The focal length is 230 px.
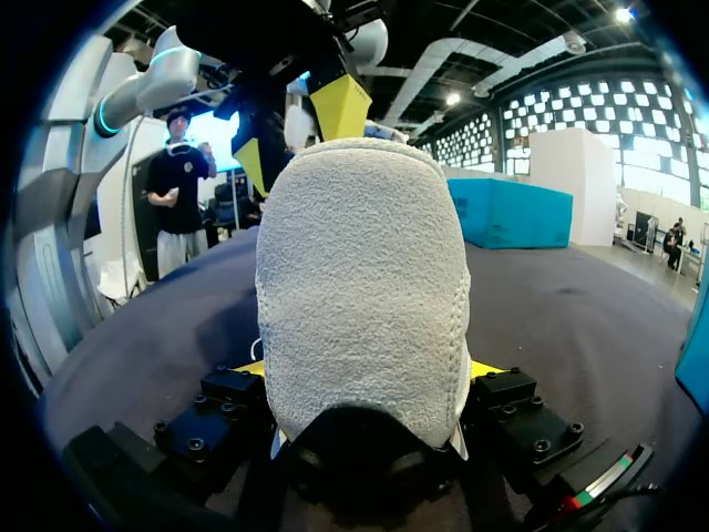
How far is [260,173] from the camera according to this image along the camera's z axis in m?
0.104

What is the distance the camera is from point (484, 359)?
14.5 centimetres

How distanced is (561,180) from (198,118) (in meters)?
6.048

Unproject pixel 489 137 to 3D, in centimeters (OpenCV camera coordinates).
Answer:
(326.7, -368.1, 502.0)

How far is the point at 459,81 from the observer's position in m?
4.132

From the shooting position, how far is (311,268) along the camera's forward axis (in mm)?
61

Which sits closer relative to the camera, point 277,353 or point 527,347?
point 277,353

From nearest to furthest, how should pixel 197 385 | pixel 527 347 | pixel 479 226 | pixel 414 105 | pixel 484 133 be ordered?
pixel 197 385, pixel 527 347, pixel 479 226, pixel 484 133, pixel 414 105

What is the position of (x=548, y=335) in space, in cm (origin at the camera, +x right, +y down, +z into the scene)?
(15.8, 5.6, 15.6)

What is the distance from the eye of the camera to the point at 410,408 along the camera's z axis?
0.056m

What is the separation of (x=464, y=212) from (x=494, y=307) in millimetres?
323

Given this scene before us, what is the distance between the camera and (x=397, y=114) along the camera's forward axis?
5.804 meters

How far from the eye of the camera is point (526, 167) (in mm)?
4274

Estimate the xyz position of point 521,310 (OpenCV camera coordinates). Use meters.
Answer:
(0.154, 0.039, 0.200)

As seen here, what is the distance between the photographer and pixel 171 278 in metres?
0.322

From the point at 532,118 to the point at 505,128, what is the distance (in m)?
0.903

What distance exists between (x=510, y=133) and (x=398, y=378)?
665.1 centimetres

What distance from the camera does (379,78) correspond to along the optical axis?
171.62 inches

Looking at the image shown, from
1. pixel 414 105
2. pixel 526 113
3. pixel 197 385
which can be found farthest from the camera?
pixel 414 105

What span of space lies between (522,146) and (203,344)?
639.8 centimetres

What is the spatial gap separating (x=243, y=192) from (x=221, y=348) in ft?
13.462

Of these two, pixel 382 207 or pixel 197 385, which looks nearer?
pixel 382 207
